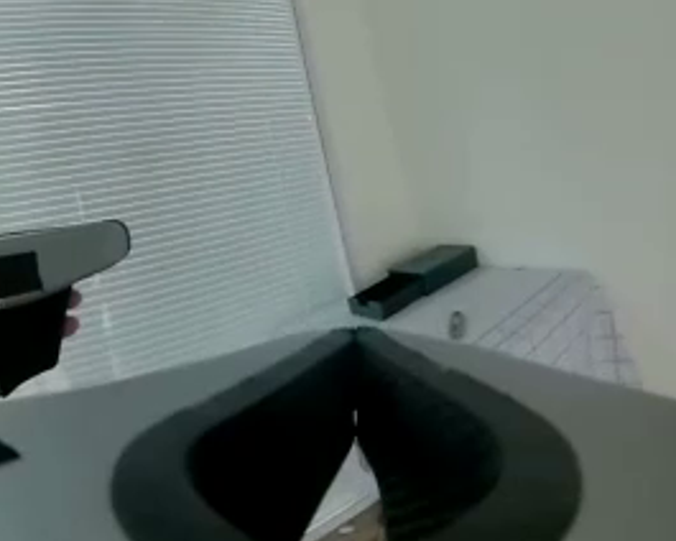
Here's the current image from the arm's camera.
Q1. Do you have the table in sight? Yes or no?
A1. Yes

